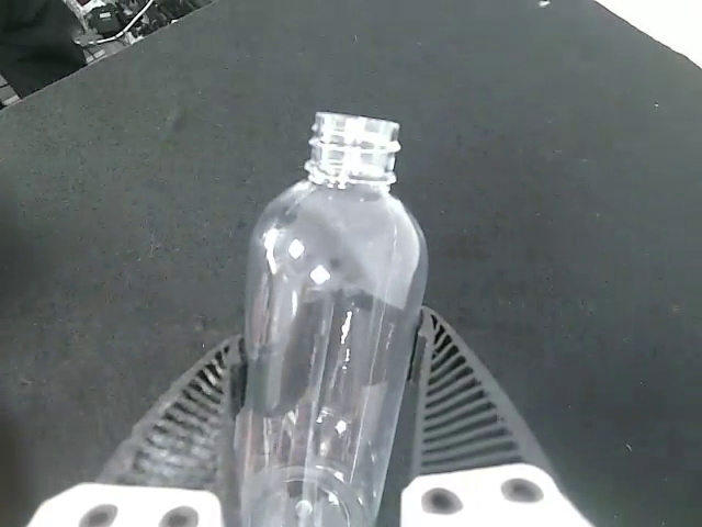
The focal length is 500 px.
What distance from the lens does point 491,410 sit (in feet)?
0.31

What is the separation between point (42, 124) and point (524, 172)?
0.33 m

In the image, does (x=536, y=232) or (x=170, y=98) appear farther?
(x=170, y=98)

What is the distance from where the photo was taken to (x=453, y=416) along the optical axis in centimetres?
9.6

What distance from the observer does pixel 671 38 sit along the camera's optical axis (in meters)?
0.33

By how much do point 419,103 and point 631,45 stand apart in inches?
5.66

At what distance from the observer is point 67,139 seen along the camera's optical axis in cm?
34.6

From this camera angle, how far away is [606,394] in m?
0.25

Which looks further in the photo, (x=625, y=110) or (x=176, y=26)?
(x=176, y=26)

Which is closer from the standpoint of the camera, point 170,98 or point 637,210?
point 637,210

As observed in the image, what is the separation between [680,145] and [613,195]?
55 millimetres

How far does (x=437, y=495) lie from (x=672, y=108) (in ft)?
1.06

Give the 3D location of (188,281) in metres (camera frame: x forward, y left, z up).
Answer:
(0.296, 0.093, -0.014)

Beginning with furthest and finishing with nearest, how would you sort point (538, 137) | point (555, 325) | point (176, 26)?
point (176, 26)
point (538, 137)
point (555, 325)

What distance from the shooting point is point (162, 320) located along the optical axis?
287mm

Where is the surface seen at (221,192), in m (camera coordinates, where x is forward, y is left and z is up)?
(0.318, 0.079, 0.041)

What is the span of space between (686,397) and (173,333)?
269 millimetres

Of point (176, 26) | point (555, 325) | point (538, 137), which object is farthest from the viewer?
point (176, 26)

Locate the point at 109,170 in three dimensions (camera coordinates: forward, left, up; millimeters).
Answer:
(333, 157, 58)

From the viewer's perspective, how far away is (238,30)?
369 mm

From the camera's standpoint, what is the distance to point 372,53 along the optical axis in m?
0.35

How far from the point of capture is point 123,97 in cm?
35.6
